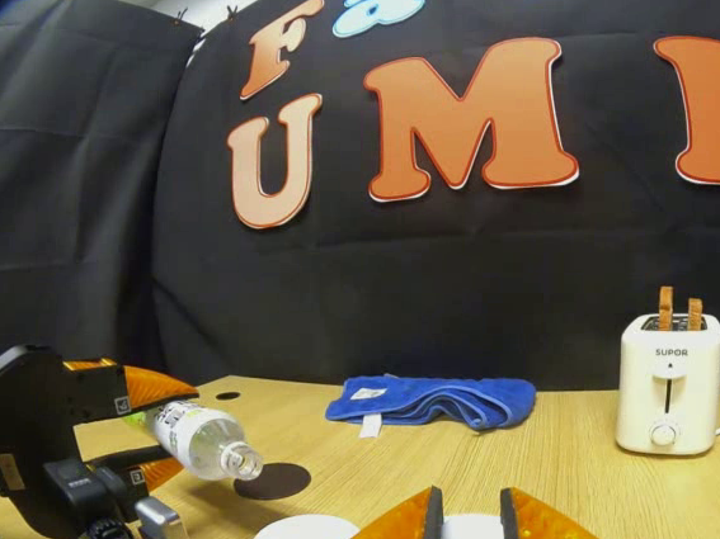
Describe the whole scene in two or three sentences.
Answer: A light wooden table stands in front of a black cloth backdrop decorated with large orange letters and part of a blue one. On the table are a folded blue towel and a white toaster with two brown slices sticking out of it. At the left, a black and orange gripper holds a clear bottle, and the orange tips of another gripper show at the bottom edge near some white round objects.
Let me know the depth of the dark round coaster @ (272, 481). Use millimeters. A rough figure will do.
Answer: 410
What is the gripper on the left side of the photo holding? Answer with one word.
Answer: Bottle
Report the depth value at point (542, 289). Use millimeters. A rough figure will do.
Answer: 566
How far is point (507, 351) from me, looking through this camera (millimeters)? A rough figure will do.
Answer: 609
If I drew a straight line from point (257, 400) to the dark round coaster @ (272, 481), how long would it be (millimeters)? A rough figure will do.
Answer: 361
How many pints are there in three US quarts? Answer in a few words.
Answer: Six pints
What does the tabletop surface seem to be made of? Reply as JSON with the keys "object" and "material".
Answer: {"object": "tabletop", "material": "wood"}
